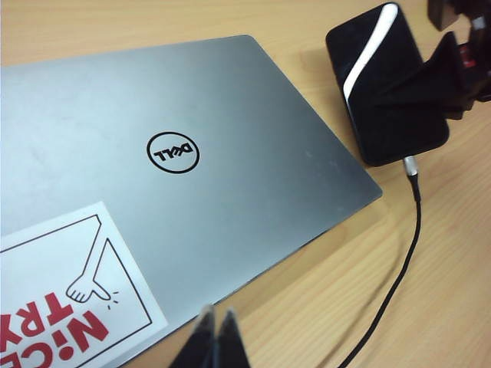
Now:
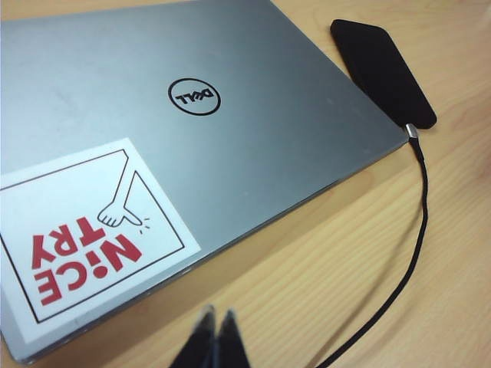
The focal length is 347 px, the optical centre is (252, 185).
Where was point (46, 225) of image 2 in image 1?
[14, 302]
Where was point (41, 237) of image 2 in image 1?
[8, 316]
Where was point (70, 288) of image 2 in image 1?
out of view
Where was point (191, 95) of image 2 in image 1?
[170, 151]
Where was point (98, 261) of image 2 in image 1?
[65, 341]
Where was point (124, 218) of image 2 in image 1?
[93, 292]
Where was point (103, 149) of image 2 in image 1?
[76, 215]
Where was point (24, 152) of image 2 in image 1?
out of view
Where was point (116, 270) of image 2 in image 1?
[83, 350]
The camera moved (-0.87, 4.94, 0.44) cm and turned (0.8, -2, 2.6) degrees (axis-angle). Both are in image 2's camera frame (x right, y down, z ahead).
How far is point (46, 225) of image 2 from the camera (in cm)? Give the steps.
Same point in image 1: (14, 302)
Lens distortion: small
Without the rotation = (14, 302) rotated by (-0.8, 2, -2.6) degrees = (36, 315)
Parallax in y = 315 - 225 = 90 px
Pixels from centre = 315 - 185 = 130 px
Depth = (focal length * move down - pixels from centre * move ahead) / parallax = (347 * 4.94 - 130 * 0.44) / 90 = (1714.18 - 57.2) / 90 = 1656.98 / 90 = 18.4 cm
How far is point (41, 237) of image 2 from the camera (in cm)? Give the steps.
Same point in image 1: (8, 316)
Lens distortion: small
Without the rotation = (8, 316) rotated by (-0.8, 2, -2.6) degrees = (31, 329)
Parallax in y = 329 - 237 = 92 px
Pixels from centre = 329 - 185 = 144 px
Depth = (focal length * move down - pixels from centre * move ahead) / parallax = (347 * 4.94 - 144 * 0.44) / 92 = (1714.18 - 63.36) / 92 = 1650.82 / 92 = 17.9 cm
